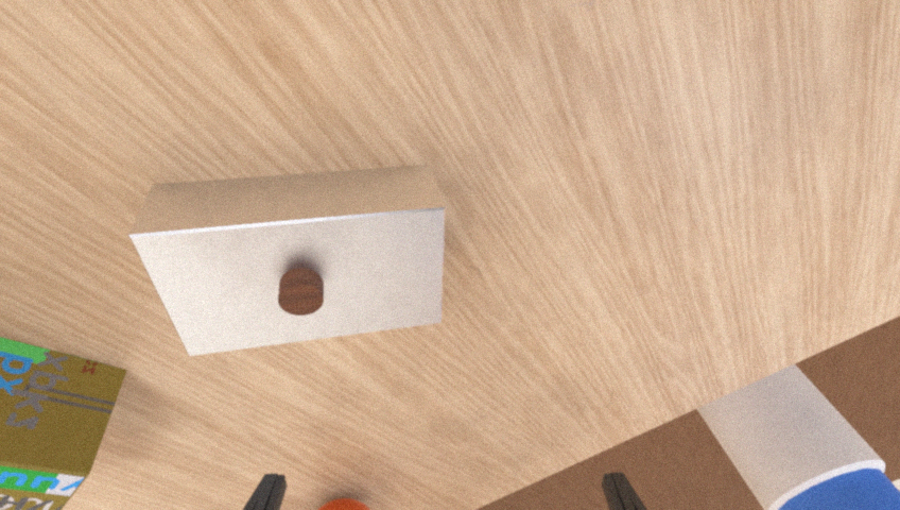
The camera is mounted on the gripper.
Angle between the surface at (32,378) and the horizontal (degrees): 90°
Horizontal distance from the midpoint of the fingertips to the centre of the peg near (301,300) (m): 0.04 meters
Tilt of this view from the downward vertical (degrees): 42°
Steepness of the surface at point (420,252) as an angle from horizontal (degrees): 0°
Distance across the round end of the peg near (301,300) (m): 0.01 meters
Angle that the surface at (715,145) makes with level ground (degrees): 0°
